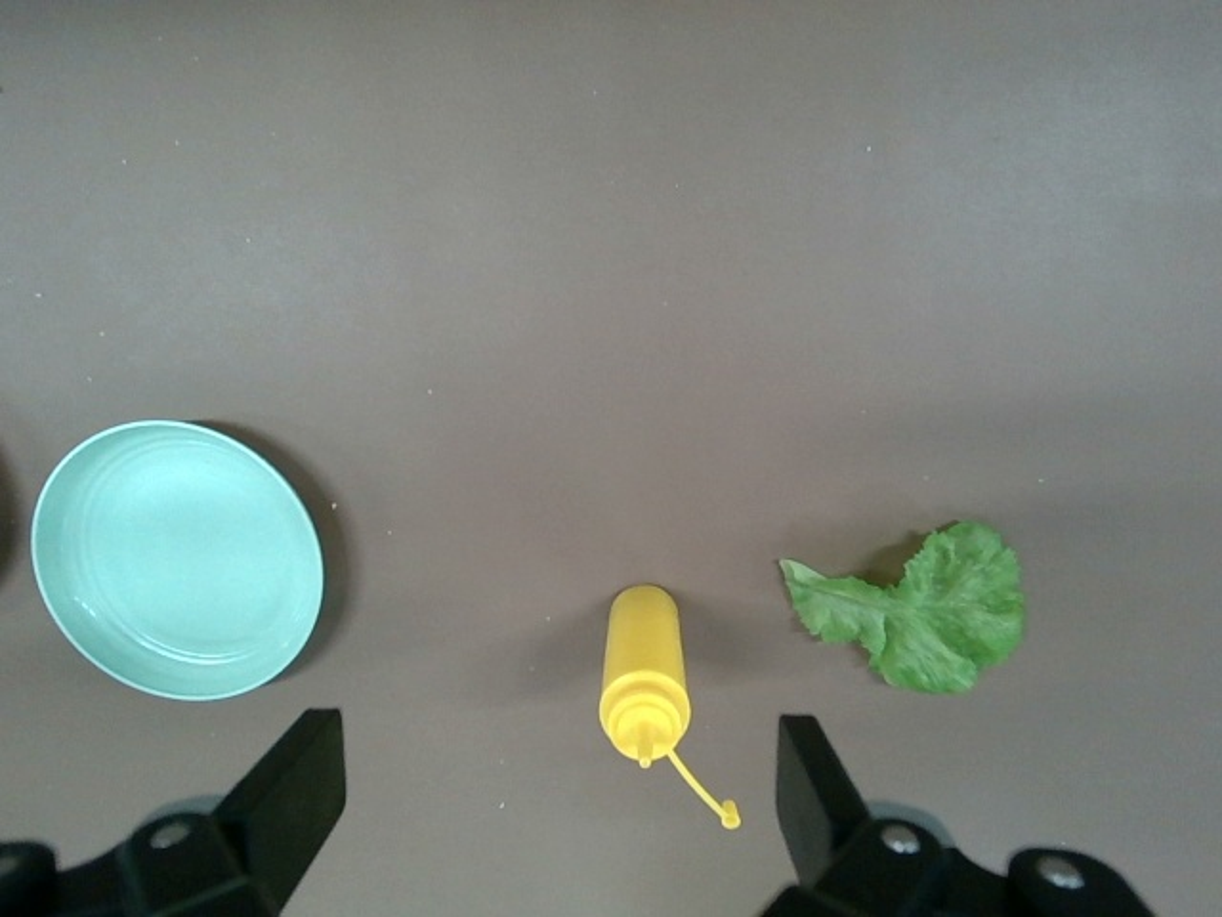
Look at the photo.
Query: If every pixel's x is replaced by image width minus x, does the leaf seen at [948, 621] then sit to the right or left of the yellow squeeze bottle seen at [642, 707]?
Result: Left.
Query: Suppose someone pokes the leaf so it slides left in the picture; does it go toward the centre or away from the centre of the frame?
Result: Toward the centre.
